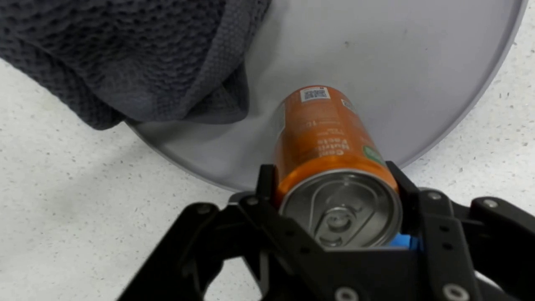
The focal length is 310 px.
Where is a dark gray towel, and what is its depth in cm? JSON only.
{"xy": [136, 59], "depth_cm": 14.8}
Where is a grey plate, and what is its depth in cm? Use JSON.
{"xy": [409, 53], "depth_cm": 19.6}
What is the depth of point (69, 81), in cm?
14.8
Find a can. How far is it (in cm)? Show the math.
Position in the image: (337, 195)
Edges: (276, 166), (388, 169)
Size in pixels = √((388 - 276)² + (169 - 166)²) = 112 px
Real size ≈ 5.1 cm
Depth = focal length × real size / size in pixels = 310 × 5.1 / 112 = 14.1 cm
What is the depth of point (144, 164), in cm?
25.4
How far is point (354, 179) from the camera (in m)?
0.135
